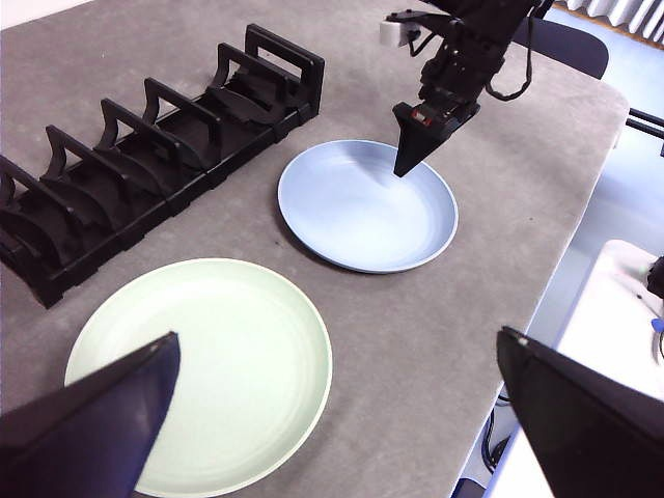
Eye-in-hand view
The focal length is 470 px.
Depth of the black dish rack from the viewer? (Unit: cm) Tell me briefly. Looks like 45.0 cm.
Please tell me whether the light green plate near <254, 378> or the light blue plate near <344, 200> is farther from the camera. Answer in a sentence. I think the light blue plate.
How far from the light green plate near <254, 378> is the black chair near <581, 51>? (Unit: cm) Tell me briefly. Roughly 164.3 cm in a straight line.
